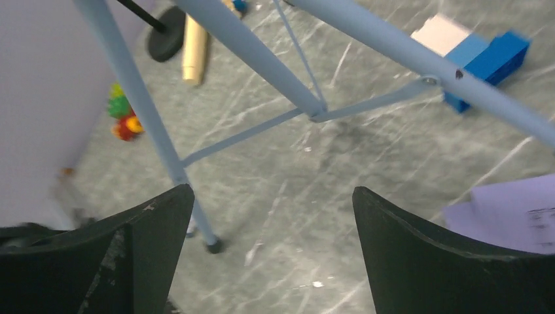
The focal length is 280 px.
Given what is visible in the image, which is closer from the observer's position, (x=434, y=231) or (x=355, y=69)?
(x=434, y=231)

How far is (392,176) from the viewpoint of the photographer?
10.69 inches

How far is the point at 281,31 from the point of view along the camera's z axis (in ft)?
1.315

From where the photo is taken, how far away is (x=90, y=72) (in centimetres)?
60.9

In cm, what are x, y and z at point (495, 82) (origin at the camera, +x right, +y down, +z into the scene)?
(18.2, -6.3, 24.0)

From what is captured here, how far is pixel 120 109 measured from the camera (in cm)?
49.8

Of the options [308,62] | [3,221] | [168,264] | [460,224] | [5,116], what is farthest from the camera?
[3,221]

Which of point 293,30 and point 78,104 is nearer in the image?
point 293,30

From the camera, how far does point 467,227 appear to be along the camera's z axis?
22.9 cm

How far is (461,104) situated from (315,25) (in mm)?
212

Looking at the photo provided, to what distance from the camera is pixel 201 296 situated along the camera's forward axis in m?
0.350

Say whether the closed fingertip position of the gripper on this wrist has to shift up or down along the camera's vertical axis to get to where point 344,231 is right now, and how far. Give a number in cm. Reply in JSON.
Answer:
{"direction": "down", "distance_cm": 5.7}

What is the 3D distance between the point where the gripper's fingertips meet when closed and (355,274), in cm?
16.6

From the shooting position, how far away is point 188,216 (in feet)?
0.467

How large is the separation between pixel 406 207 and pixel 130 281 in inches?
9.18

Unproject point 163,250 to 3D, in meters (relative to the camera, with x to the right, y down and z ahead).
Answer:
(-0.048, 0.038, 0.113)

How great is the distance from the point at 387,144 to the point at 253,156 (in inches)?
6.48

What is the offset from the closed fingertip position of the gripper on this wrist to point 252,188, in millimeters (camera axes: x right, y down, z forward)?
(-31, 22, 204)

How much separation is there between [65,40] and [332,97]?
567 mm

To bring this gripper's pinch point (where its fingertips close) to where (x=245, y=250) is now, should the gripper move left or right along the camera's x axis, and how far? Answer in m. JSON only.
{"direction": "left", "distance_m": 0.039}

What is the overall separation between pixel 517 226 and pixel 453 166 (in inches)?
2.45

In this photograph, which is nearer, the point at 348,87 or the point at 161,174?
the point at 348,87

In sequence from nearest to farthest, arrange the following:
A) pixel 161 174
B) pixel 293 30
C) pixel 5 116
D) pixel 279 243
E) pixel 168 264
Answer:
pixel 168 264 → pixel 279 243 → pixel 293 30 → pixel 161 174 → pixel 5 116

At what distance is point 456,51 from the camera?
9.45 inches

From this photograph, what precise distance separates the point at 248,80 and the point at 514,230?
13.43 inches

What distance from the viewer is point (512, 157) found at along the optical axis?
0.227 m

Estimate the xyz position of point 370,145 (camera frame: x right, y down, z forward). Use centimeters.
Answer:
(9.0, -1.0, 29.0)
